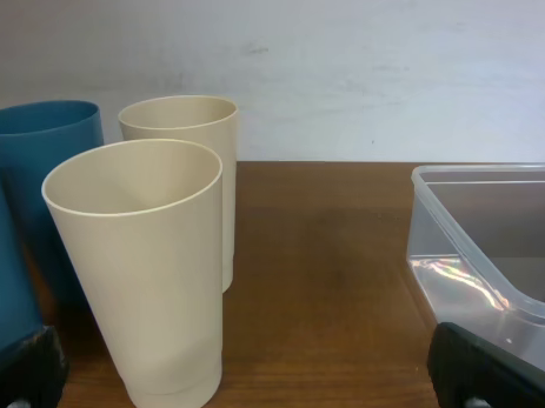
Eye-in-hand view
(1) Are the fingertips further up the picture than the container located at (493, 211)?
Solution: No.
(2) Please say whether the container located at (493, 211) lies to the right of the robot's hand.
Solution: Yes.
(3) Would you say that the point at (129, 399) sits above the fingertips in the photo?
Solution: No.
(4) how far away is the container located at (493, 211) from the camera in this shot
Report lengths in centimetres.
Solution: 37.2
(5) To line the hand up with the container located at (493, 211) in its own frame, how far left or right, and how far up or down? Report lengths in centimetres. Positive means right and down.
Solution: [23.8, 9.2]
